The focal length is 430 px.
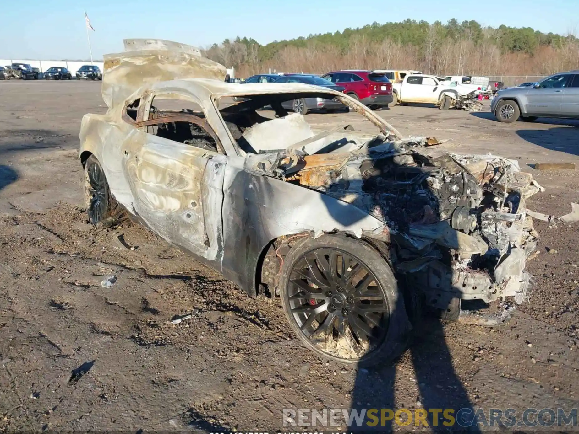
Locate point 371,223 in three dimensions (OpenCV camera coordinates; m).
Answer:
(0.48, 0.04, 2.51)

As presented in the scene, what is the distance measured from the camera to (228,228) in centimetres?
308

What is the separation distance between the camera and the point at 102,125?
14.7ft

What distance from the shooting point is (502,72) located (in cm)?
4580

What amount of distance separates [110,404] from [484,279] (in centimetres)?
235

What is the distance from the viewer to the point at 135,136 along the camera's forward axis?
3970mm

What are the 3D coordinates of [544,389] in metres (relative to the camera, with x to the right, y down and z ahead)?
(1.53, 1.04, 2.56)

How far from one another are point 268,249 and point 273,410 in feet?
3.45

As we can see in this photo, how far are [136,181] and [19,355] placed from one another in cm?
168

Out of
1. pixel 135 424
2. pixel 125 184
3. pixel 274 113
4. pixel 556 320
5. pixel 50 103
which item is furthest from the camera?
pixel 50 103

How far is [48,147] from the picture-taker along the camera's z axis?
31.6 feet

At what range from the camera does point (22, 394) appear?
2.46m

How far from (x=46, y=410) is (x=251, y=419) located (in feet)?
3.68

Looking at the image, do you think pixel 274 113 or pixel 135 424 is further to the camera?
pixel 274 113

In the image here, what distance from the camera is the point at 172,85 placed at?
392 centimetres

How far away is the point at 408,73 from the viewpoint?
22.4 meters

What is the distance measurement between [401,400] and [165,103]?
15.3ft

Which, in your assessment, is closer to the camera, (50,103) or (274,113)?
(274,113)

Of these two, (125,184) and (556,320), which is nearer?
(556,320)

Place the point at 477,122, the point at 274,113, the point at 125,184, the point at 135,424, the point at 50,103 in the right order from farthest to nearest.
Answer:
the point at 50,103 > the point at 477,122 > the point at 274,113 > the point at 125,184 > the point at 135,424

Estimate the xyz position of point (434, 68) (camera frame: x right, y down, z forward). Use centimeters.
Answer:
(1671, -1707, 4914)

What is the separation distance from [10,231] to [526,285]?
5.13 metres

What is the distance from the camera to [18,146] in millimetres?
9521
